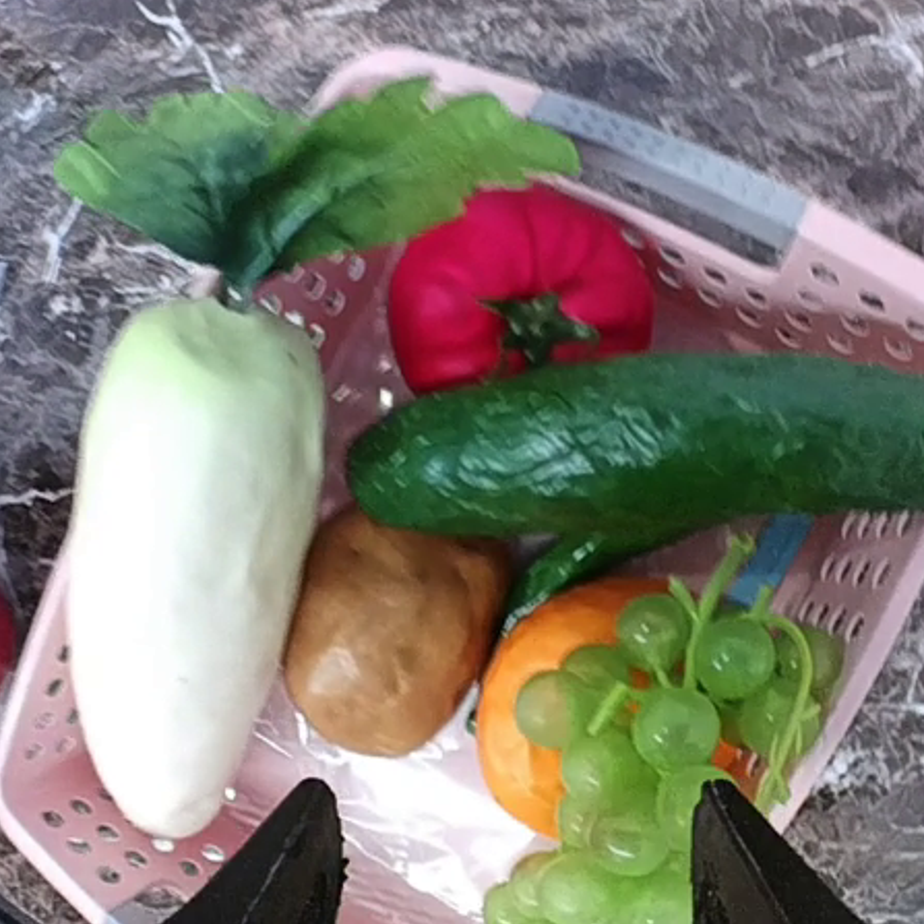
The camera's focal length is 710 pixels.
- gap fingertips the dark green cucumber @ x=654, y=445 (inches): 3.2
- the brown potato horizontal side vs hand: left
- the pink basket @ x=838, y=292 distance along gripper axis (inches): 4.6
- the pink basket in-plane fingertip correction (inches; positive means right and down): (+3.5, -2.0)
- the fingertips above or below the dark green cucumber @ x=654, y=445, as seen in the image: below
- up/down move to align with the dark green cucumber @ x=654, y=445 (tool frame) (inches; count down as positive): -1.1
